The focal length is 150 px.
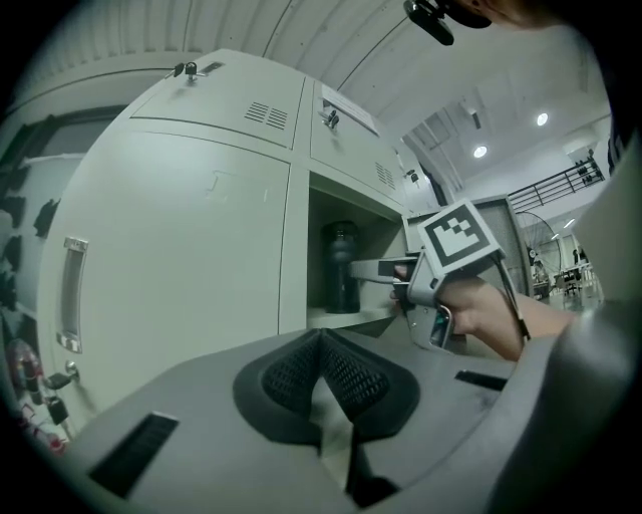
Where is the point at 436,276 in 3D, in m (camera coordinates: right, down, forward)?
(0.115, 0.021, 0.129)

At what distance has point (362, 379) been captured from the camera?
6.5 centimetres

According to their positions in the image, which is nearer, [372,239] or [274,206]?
[274,206]

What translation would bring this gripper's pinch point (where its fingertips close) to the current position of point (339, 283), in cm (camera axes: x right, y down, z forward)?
(2.9, 0.2, 18.9)

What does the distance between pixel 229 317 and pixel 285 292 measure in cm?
5.9

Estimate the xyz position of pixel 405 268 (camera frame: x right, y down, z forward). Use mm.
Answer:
(103, 16, 171)

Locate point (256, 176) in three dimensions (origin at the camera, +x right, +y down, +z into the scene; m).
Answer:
(-0.078, -0.095, 0.161)

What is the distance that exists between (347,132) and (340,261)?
0.314 metres

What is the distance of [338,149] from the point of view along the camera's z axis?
0.861 feet

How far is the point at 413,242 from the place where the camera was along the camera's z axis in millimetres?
319

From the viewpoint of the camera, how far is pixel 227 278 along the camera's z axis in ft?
0.411

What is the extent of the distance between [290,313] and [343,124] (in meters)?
0.427

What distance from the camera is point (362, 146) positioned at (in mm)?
323

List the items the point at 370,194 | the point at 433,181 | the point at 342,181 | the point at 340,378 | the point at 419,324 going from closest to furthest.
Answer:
the point at 340,378 < the point at 419,324 < the point at 342,181 < the point at 370,194 < the point at 433,181

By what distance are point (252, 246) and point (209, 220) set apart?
5.0 cm

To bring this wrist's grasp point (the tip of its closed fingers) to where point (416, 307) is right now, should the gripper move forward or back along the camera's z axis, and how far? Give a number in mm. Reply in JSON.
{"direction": "forward", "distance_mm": 48}

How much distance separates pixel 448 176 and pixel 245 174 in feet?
23.135

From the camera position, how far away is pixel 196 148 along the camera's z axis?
0.412 ft

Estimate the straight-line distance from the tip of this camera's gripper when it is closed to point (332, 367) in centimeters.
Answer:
3.1

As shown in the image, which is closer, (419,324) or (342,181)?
(419,324)

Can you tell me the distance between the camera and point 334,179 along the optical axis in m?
0.232

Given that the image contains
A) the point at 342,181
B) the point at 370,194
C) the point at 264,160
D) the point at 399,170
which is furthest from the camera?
the point at 399,170

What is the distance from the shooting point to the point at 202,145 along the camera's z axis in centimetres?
13.0

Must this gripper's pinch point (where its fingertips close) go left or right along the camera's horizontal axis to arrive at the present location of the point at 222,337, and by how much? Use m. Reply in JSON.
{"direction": "left", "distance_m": 0.096}

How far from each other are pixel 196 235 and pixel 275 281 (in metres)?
0.089

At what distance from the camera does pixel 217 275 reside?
12.1 cm

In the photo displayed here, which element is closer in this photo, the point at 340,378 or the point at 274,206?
the point at 340,378
